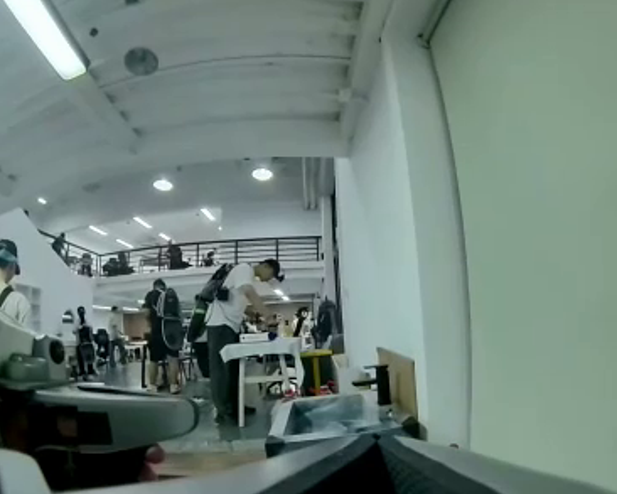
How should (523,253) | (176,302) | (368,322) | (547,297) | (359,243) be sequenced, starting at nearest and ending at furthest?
(547,297) → (523,253) → (368,322) → (359,243) → (176,302)

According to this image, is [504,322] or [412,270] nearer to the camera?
[504,322]

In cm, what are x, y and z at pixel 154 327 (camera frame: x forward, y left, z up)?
(350.0, 230.9, -105.7)

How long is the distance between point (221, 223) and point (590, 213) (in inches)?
253.24

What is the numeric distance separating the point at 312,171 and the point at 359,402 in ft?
18.928

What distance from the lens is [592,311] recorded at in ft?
0.929

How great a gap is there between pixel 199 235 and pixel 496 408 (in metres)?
6.581

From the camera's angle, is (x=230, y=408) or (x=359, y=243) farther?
(x=230, y=408)

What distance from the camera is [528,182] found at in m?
0.501

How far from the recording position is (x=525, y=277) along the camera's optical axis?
48.7cm

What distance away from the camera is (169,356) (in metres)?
3.446

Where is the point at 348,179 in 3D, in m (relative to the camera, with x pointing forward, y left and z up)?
(2.455, -0.361, 0.654)

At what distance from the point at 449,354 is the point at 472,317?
0.497 feet

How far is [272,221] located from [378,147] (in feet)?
16.324

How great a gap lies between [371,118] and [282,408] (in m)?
1.699

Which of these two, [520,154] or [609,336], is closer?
[609,336]

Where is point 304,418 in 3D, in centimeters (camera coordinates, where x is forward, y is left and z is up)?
(103.2, 5.9, -79.8)

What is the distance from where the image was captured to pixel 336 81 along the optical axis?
1.921 m

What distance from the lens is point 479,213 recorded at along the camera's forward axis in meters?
0.706

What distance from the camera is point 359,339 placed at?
1934 mm

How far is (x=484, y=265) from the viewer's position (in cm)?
66.1

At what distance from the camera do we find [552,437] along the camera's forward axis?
11.40 inches

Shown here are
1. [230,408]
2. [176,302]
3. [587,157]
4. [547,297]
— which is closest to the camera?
[587,157]
